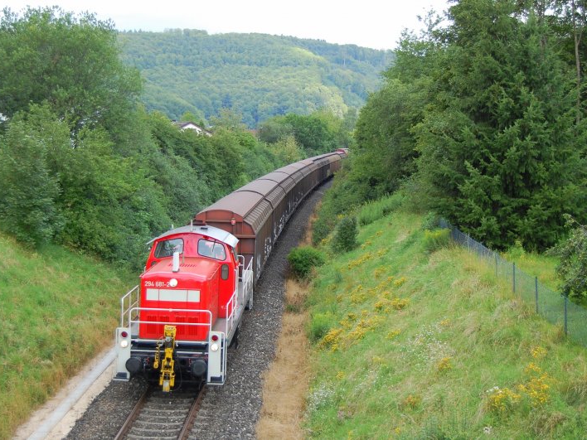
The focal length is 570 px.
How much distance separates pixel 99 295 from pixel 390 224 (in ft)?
46.4

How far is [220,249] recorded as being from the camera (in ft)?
48.7

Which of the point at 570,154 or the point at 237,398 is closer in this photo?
the point at 237,398

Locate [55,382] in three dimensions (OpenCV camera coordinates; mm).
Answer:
(-5790, 3962, 13815)

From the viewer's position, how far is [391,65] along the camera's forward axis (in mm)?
55141

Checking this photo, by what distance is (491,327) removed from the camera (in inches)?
470

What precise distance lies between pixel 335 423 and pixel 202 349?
3256 millimetres

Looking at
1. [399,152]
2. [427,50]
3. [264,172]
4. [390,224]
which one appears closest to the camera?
[390,224]

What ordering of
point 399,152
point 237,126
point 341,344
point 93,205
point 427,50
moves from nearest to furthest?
1. point 341,344
2. point 93,205
3. point 399,152
4. point 427,50
5. point 237,126

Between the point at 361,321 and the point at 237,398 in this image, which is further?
the point at 361,321

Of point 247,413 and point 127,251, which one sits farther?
point 127,251

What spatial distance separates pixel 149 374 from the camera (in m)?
13.2

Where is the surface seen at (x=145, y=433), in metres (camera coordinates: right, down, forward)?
(-2.97, 4.29, 11.40)

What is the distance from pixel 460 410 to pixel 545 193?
9105 mm

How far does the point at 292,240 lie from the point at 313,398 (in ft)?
60.6

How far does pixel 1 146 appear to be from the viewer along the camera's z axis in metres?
20.4

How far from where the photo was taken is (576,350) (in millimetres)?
10576

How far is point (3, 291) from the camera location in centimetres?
1559

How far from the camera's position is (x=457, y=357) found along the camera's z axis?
11.6m

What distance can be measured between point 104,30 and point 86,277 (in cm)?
1535

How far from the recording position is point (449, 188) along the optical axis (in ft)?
59.3

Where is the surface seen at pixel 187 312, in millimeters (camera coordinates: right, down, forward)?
(-2435, 2140, 13117)

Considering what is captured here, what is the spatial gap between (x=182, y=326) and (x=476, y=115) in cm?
1138
